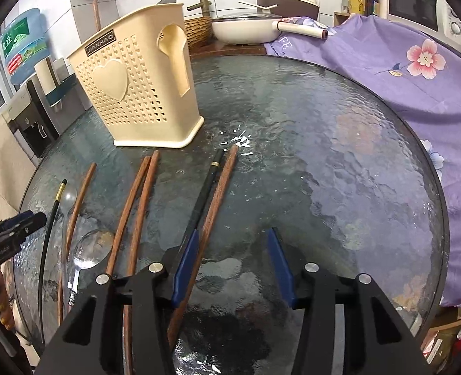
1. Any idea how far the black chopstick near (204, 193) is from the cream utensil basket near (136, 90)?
Approx. 126 millimeters.
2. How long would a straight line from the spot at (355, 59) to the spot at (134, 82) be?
Approx. 633 millimeters.
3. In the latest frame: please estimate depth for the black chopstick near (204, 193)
Approx. 163 millimeters.
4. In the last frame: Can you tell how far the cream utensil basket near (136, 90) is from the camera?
Approx. 152 millimeters.
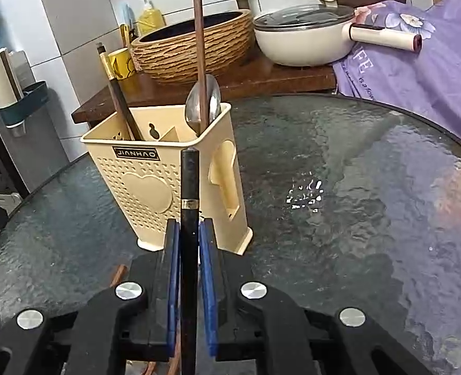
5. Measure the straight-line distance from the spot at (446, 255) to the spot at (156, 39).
Approx. 1038 millimeters.
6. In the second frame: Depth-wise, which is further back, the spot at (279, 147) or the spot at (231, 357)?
The spot at (279, 147).
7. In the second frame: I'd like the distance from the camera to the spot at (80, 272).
Approx. 364 millimeters.
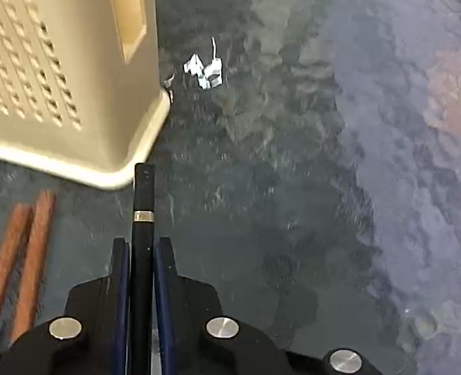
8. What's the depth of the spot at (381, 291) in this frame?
Approx. 151 millimeters.
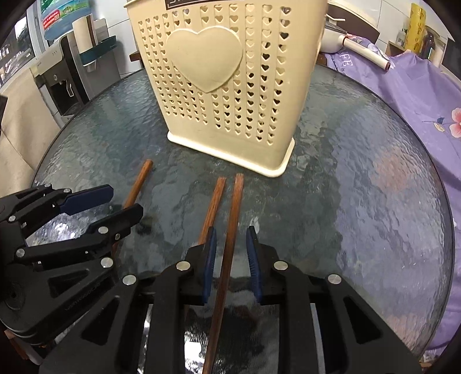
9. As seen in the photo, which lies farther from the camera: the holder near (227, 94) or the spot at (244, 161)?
The spot at (244, 161).
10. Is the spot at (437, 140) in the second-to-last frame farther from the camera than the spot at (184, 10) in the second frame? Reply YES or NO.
NO.
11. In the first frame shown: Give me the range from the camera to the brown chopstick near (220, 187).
Approx. 162 millimeters.
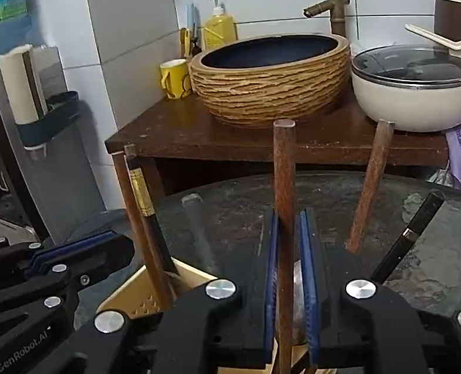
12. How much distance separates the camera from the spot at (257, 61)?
Approx. 965 millimeters.
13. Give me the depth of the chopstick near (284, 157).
Approx. 120 millimeters.
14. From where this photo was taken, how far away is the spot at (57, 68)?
Approx. 900 millimeters.
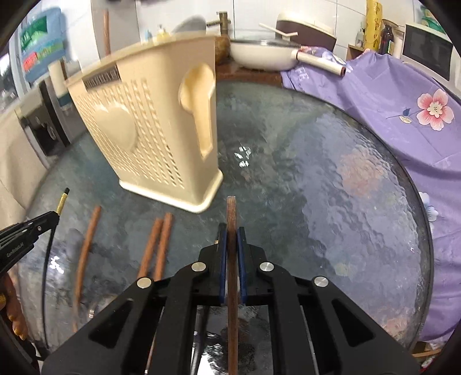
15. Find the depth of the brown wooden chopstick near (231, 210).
Approx. 127 millimeters.
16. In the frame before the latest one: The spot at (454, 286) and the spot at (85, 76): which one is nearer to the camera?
The spot at (454, 286).
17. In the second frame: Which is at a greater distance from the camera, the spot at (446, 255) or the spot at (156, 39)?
The spot at (156, 39).
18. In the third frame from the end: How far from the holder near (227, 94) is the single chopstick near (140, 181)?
Approx. 114 millimeters.
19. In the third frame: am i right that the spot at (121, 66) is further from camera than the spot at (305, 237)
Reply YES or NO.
NO.
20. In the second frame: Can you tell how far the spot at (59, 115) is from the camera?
Approx. 1014 millimeters.
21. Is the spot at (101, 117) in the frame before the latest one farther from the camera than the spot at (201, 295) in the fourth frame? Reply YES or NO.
YES.
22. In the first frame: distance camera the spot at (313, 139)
Approx. 193 millimeters.
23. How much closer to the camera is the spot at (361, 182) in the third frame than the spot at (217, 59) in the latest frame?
422 millimeters.
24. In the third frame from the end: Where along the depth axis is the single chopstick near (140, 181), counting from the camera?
Approx. 159 millimeters.
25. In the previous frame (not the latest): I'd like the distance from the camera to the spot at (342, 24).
Approx. 872 millimeters.
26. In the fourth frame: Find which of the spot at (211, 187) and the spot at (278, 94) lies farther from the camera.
The spot at (211, 187).
